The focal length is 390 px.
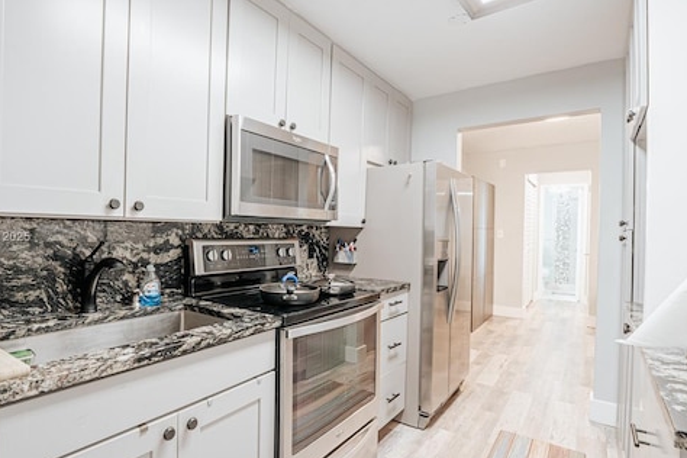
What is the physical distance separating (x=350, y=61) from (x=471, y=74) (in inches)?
38.4

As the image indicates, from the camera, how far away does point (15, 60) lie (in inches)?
41.7

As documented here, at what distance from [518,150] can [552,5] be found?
4.27 m

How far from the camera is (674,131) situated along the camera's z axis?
148 centimetres

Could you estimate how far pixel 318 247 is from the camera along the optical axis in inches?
112

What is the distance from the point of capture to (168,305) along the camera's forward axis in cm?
166

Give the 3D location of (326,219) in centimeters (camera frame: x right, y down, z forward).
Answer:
(-10, -5, 228)

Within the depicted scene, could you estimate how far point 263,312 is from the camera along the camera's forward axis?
152 centimetres

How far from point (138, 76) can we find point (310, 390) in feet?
4.66

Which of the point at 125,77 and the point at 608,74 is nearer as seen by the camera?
the point at 125,77

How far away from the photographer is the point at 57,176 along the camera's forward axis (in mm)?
1163

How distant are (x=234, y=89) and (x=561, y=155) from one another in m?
5.38

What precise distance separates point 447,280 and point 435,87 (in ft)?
5.18

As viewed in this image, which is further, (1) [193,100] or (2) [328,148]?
(2) [328,148]

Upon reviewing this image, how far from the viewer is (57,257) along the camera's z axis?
1407 mm

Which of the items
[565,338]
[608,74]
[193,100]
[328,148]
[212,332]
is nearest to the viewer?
[212,332]

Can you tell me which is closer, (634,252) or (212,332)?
(212,332)

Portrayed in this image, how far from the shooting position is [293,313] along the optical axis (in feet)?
5.07

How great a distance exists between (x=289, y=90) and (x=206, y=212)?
0.85 m

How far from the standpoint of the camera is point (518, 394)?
10.2ft

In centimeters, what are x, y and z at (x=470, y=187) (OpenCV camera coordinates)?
(96, -31, 311)

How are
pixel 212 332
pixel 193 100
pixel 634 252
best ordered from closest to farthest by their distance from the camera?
pixel 212 332 → pixel 193 100 → pixel 634 252

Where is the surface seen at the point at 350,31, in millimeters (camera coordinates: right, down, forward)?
(28, -1165, 2354)
